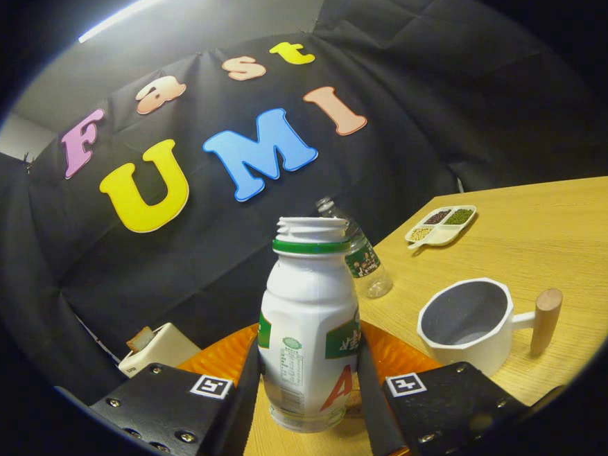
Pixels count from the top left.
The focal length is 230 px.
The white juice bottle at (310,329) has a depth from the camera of 3.6 inches.
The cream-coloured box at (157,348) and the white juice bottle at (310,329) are 15.0 inches apart.
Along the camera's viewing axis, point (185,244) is 23.6 inches out.
